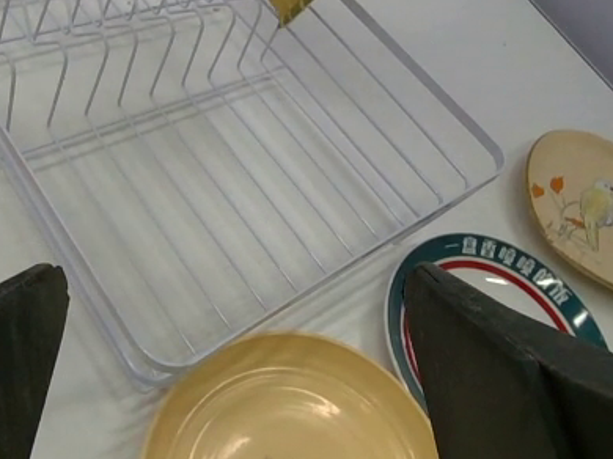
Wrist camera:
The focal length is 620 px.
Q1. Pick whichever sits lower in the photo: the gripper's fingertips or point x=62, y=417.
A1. Point x=62, y=417.

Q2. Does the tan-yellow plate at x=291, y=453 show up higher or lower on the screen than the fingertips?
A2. Lower.

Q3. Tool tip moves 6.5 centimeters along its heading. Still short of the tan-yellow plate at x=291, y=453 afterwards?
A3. No.

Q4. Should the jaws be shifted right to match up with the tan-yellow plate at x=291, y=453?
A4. Yes.

